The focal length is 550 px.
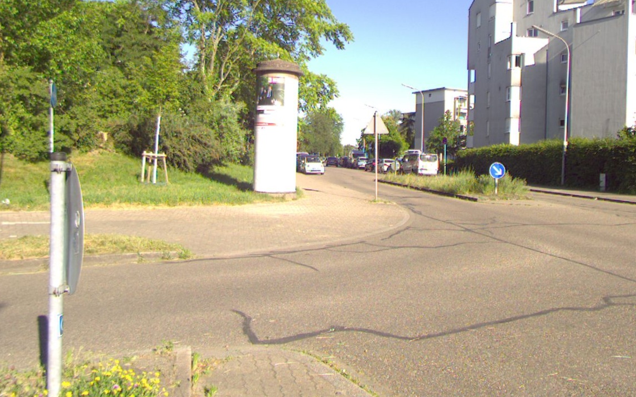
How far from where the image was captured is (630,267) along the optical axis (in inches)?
317

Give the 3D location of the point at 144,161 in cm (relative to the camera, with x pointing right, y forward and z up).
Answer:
(-688, 2162, 140)

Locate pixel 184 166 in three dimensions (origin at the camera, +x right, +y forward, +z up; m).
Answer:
(-5.51, 22.58, 1.26)

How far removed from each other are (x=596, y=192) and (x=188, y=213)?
19.6m

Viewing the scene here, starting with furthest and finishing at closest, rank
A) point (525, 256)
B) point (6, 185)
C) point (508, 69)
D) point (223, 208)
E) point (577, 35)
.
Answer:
point (508, 69) → point (577, 35) → point (6, 185) → point (223, 208) → point (525, 256)

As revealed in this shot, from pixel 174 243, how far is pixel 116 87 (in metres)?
17.5

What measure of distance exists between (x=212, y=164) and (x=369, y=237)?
1612cm

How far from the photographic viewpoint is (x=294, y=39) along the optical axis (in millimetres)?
30855

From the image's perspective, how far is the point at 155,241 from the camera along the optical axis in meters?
8.75

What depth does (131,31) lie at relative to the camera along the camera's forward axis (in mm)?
45114

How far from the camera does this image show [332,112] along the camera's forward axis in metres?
30.8

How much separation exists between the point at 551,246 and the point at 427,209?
20.6ft

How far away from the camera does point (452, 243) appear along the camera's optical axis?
10.0 metres

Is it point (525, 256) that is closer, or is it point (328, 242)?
point (525, 256)

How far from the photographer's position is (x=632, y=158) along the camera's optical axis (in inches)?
1044

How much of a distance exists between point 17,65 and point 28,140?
307cm

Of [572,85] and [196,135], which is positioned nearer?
[196,135]

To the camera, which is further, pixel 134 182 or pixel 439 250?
pixel 134 182

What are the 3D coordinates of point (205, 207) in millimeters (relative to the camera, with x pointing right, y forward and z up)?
(-2777, 13558, -212)

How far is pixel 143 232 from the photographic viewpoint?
995cm

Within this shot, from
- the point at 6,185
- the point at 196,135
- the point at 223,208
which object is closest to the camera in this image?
the point at 223,208

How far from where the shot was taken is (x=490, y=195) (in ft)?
67.8

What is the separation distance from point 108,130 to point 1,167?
6.37 metres
